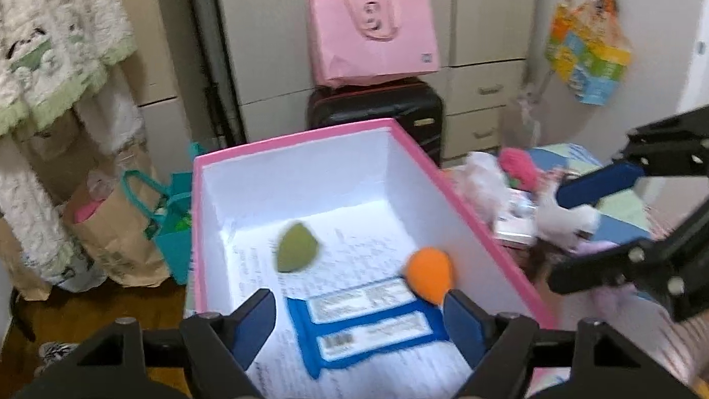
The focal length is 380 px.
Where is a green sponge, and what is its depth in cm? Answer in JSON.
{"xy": [296, 246], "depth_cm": 38.8}
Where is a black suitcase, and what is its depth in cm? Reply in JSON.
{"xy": [378, 106], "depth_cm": 92.6}
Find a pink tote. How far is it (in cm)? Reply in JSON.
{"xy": [372, 34], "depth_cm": 88.8}
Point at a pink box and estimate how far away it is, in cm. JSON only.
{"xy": [300, 137], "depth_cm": 36.5}
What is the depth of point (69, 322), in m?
1.03
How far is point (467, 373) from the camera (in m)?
0.28
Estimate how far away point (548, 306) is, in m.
0.33
